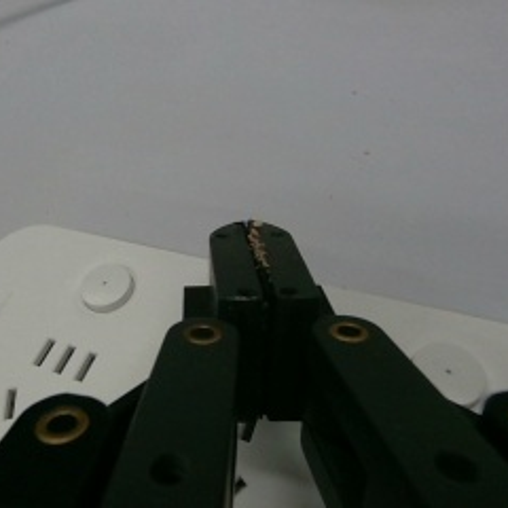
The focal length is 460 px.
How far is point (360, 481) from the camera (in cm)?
6.4
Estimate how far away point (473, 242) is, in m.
0.154
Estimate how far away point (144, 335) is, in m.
0.118
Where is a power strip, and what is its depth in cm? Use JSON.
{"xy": [43, 318], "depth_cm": 12.6}
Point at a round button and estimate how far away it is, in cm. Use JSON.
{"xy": [106, 286], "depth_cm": 12.8}
